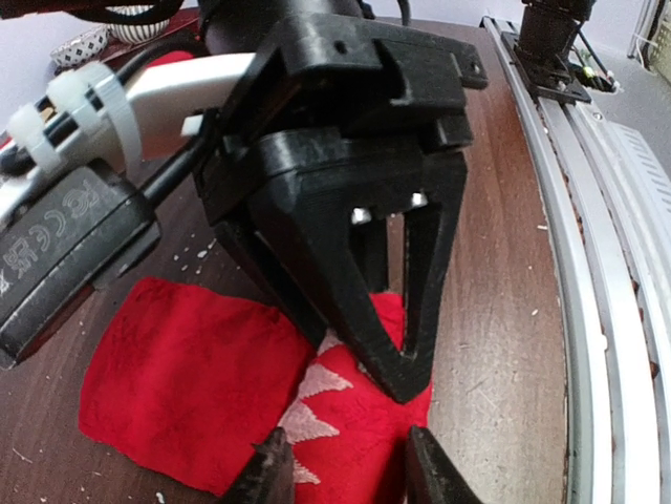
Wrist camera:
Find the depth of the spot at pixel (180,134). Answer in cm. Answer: 8.6 centimetres or so.
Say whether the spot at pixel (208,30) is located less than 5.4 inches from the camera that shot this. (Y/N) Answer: Y.
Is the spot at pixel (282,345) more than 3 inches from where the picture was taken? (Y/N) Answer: Y.
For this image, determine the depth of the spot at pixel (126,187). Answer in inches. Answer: 2.6 inches from the camera.
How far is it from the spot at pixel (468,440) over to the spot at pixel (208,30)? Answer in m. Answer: Around 0.170 metres, point to point.
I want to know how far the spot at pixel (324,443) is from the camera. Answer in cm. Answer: Approximately 8.8 centimetres.
